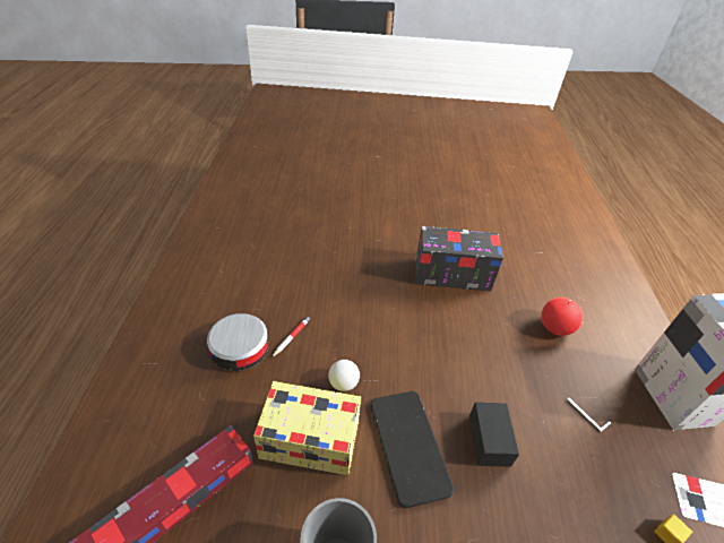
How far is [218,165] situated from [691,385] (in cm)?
96.1

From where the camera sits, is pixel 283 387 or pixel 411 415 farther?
pixel 411 415

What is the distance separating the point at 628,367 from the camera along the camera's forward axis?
2.329 ft

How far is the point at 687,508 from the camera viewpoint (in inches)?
22.09

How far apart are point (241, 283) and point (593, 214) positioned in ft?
2.450

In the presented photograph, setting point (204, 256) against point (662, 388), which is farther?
point (204, 256)

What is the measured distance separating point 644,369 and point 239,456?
1.914ft

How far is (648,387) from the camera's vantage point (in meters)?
0.678

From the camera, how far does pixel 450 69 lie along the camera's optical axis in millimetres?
1339

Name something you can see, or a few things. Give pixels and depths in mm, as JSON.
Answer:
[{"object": "can", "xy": [238, 342], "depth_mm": 660}, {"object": "ball", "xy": [344, 375], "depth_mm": 626}, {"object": "box", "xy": [493, 434], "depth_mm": 578}]

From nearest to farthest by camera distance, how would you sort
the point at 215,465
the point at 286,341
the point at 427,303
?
the point at 215,465
the point at 286,341
the point at 427,303

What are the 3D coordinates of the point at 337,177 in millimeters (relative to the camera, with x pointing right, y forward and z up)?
(-55, 1048, 214)

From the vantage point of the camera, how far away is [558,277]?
847mm

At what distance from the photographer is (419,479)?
562 millimetres

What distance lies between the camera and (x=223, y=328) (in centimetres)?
67.6

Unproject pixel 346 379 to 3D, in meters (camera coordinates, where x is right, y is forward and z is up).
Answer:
(-0.021, 0.625, -0.146)

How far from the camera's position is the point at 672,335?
63.0cm

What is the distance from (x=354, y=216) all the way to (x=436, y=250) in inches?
9.55
